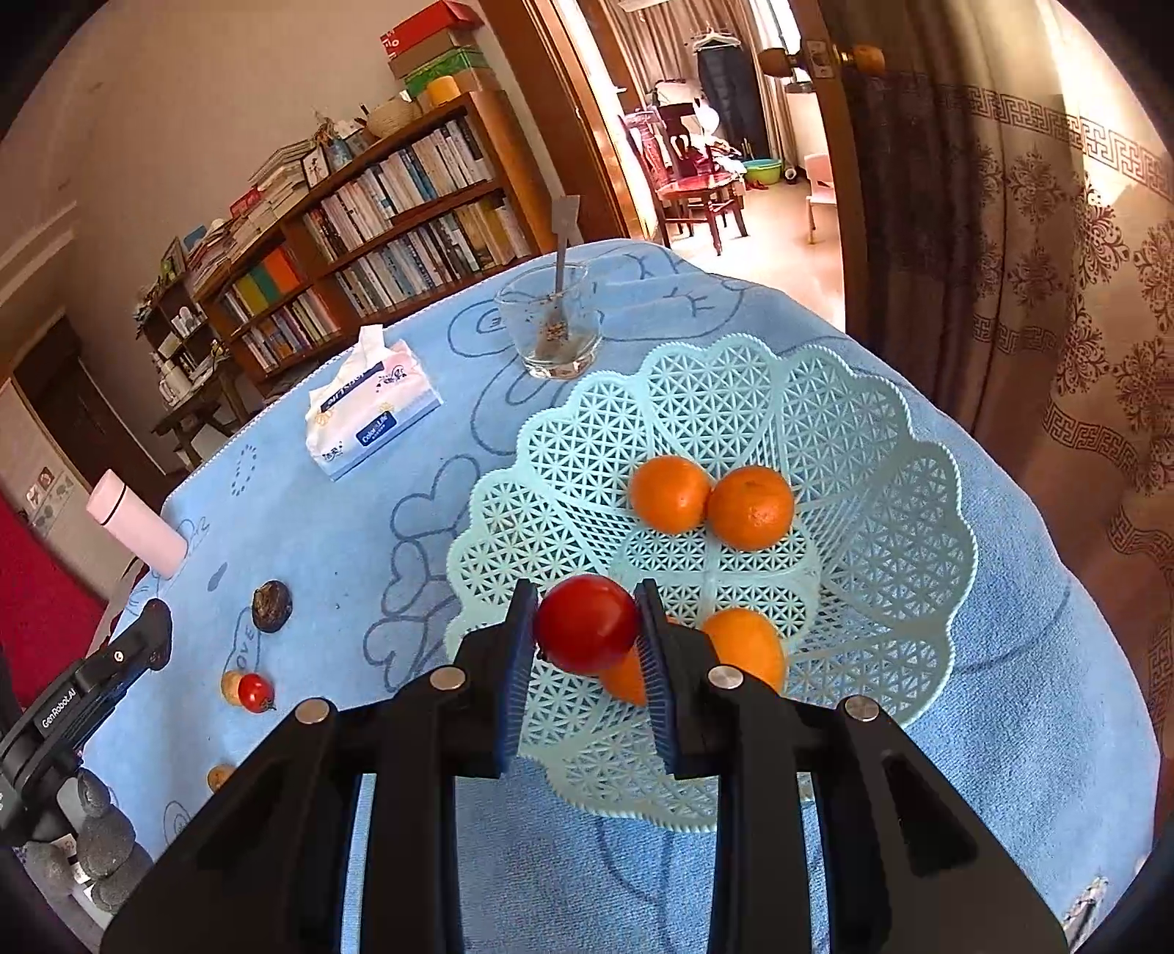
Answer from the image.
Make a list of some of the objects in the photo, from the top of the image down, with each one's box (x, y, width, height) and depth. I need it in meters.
wooden bookshelf: [194, 91, 361, 302], 0.978 m
wooden chair: [656, 103, 59, 76], 2.239 m
wooden chair: [621, 111, 127, 145], 2.265 m
clear glass cup: [495, 263, 106, 116], 0.321 m
tissue pack: [306, 326, 135, 154], 0.357 m
light blue plastic basket: [446, 335, 529, 495], 0.156 m
orange fruit: [628, 456, 83, 79], 0.202 m
orange fruit: [707, 465, 88, 86], 0.181 m
dark brown dried fruit: [252, 580, 40, 53], 0.269 m
orange fruit: [700, 608, 87, 84], 0.147 m
orange fruit: [599, 645, 47, 62], 0.159 m

